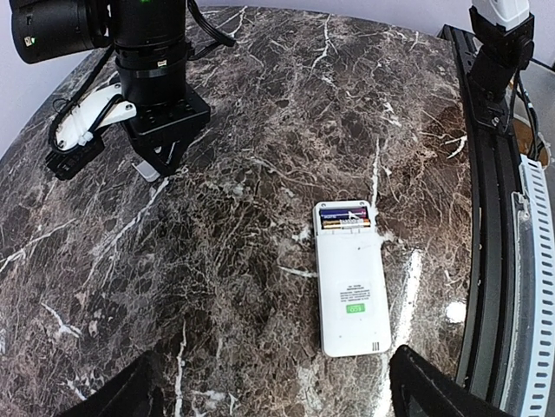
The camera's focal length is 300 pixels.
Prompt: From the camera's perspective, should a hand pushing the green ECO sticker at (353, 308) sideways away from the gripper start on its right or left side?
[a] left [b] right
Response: [a]

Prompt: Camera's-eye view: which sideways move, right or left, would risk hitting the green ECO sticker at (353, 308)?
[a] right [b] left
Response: [a]

